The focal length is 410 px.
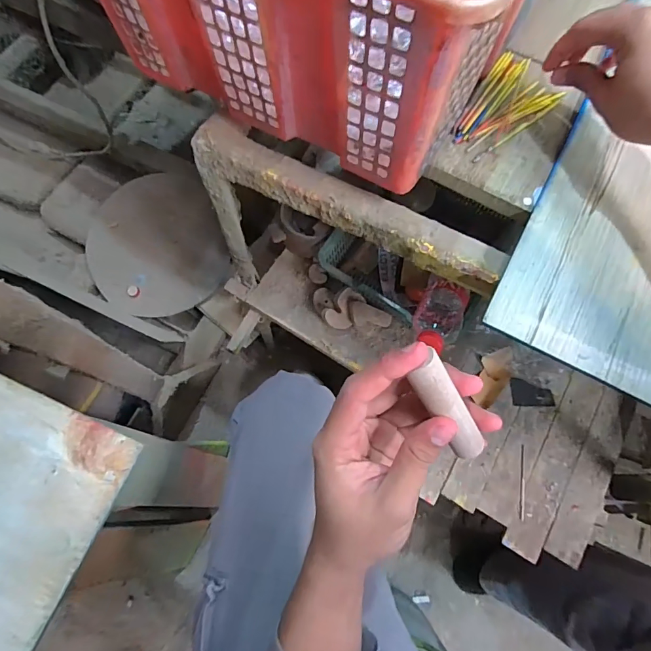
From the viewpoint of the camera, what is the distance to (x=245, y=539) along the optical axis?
357mm

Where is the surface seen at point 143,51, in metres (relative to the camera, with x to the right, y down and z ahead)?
(-0.168, -0.252, 0.381)

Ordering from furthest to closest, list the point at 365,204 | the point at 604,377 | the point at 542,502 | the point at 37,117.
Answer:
the point at 37,117 → the point at 542,502 → the point at 365,204 → the point at 604,377

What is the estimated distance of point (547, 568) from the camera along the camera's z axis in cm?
62.0

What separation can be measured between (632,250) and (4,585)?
0.479m

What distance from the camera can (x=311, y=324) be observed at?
65.1cm

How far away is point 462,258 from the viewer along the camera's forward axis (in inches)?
14.09

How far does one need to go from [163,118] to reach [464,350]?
3.177ft

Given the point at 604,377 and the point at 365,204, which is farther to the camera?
the point at 365,204

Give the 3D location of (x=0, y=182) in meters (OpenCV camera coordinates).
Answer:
(-0.793, -0.350, 1.012)

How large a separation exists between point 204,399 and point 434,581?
597mm

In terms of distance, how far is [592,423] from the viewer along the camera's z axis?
0.622m

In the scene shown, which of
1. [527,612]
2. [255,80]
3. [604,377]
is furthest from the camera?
[527,612]

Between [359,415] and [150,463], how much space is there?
48.2 cm

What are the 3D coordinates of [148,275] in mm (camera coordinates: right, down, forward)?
(-391, -111, 915)

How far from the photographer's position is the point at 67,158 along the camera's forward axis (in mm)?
1005

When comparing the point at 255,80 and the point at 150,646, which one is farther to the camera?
the point at 150,646

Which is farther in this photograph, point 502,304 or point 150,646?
point 150,646

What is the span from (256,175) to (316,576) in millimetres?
338

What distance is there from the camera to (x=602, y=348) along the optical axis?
0.997ft

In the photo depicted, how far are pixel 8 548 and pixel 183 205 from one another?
2.621ft

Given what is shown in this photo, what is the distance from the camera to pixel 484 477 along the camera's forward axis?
0.589 metres

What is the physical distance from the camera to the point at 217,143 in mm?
400
